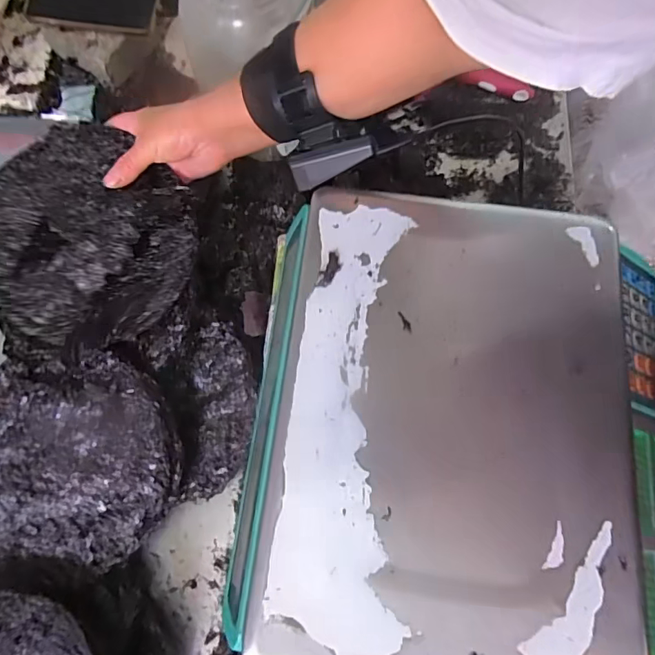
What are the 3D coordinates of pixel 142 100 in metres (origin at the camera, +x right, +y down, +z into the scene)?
(-0.252, -0.308, 0.624)

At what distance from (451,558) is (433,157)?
0.480 m

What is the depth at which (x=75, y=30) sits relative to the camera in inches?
22.72

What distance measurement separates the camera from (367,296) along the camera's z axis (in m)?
0.338

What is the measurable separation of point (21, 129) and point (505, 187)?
621mm

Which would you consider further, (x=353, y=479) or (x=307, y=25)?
(x=307, y=25)

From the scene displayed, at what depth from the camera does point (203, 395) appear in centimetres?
46.0

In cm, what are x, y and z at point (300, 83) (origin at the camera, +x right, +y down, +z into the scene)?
(-2.0, -17.5, 33.4)

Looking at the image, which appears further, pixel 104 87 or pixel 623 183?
pixel 623 183

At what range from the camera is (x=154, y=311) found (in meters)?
0.437

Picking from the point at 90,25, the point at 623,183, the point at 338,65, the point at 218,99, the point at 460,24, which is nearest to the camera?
the point at 460,24

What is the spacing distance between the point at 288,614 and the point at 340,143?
320 mm

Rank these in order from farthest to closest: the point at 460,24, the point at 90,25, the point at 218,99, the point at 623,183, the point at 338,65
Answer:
the point at 623,183, the point at 90,25, the point at 218,99, the point at 338,65, the point at 460,24

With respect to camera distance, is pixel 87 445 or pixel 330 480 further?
pixel 87 445

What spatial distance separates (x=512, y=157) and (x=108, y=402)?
1.799 ft

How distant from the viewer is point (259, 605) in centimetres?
27.5

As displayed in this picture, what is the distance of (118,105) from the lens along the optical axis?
2.035ft

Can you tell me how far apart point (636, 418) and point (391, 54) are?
31.2 cm

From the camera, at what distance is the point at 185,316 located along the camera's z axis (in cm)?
44.9

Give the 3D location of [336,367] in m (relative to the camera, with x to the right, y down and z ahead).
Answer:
(0.005, 0.027, 0.321)

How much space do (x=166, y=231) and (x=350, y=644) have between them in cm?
36.2

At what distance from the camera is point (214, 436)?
0.452 metres

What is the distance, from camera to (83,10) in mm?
602
